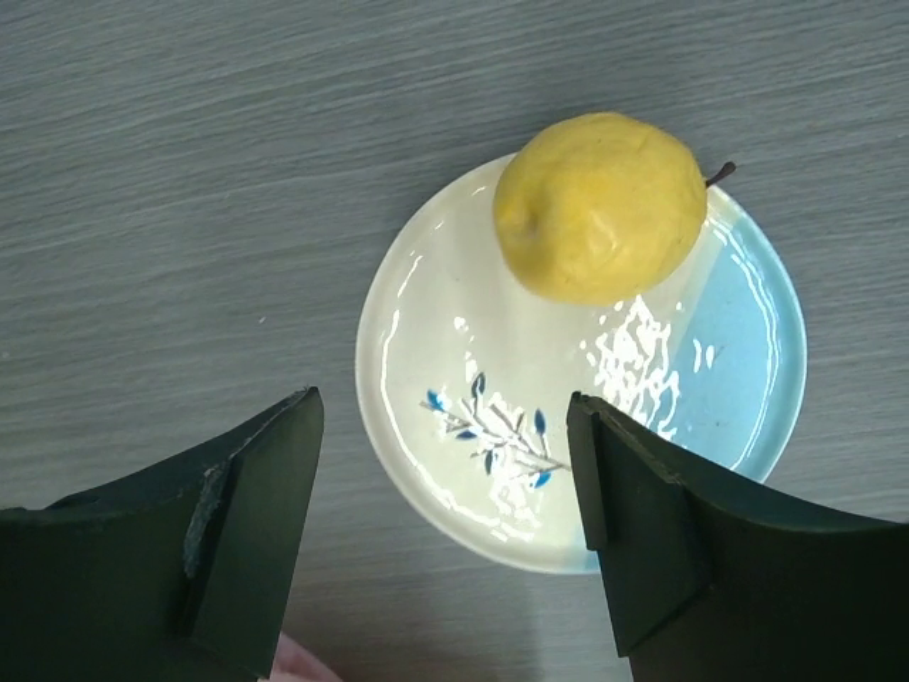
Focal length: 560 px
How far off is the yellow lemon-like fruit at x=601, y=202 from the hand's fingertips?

About 8.8 centimeters.

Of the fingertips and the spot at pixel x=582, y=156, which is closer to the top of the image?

The spot at pixel x=582, y=156.

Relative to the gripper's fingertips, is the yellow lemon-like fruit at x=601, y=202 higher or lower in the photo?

Higher.

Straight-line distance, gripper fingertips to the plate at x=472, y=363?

About 12.3 centimeters.

